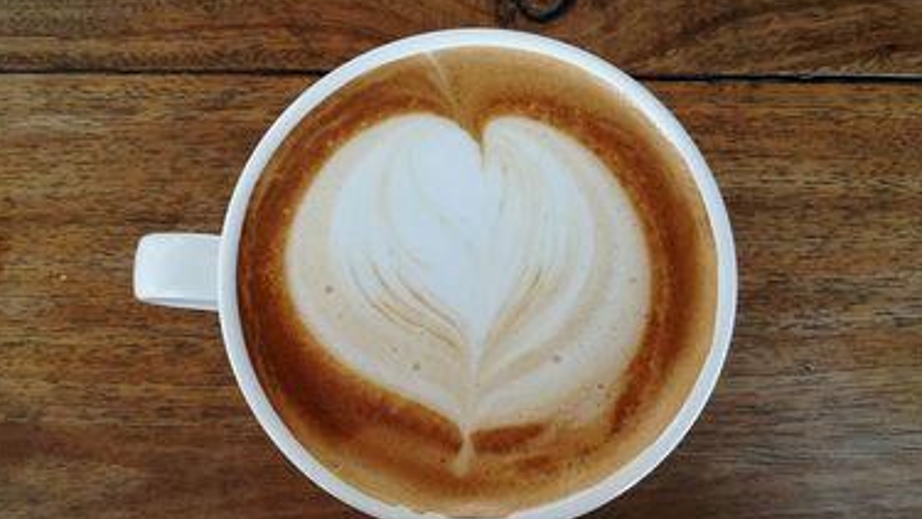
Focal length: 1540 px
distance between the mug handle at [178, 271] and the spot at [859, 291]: 15.6 centimeters
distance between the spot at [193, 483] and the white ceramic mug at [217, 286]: 6.0 centimeters
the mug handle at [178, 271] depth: 32.2 centimeters
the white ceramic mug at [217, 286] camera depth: 32.0 centimeters
